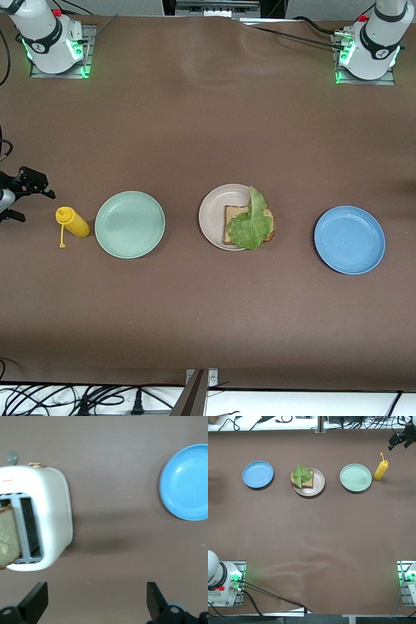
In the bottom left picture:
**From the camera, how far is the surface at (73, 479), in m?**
0.473 m.

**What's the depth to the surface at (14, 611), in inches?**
Looks like 4.1 in.

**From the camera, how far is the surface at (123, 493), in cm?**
Maybe 47.5 cm.

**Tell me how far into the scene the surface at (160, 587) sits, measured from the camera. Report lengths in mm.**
Roughly 538 mm from the viewpoint.

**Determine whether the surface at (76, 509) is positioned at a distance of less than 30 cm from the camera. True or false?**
False

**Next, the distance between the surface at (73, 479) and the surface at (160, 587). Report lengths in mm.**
roughly 435 mm

